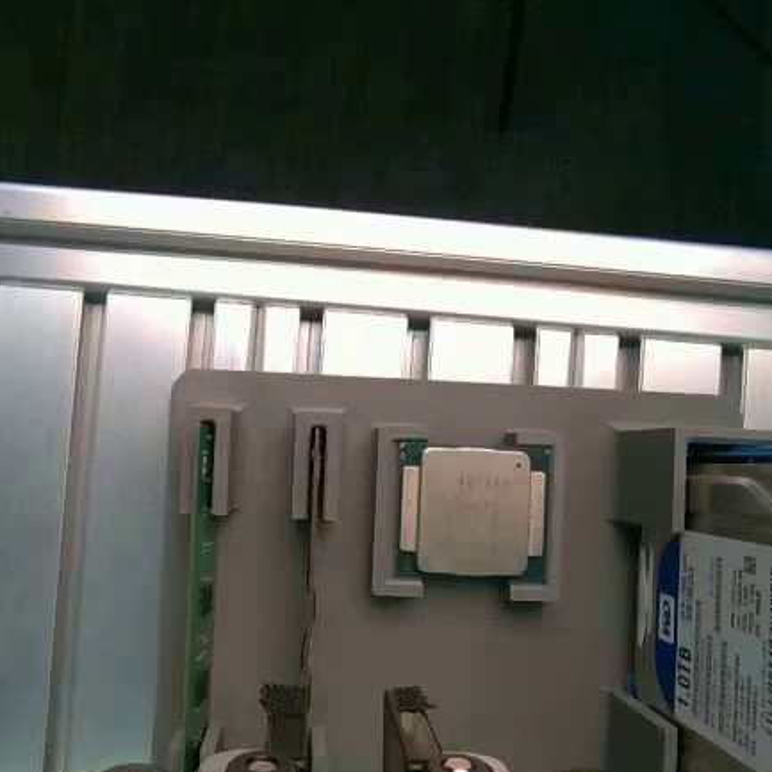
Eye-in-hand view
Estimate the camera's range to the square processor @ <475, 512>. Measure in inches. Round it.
Approximately 9 inches.
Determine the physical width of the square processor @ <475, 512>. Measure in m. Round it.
The square processor @ <475, 512>: about 0.04 meters.
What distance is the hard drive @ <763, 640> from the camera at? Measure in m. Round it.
0.18 meters or so.
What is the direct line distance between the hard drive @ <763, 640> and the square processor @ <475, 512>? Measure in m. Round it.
Estimated: 0.09 meters.
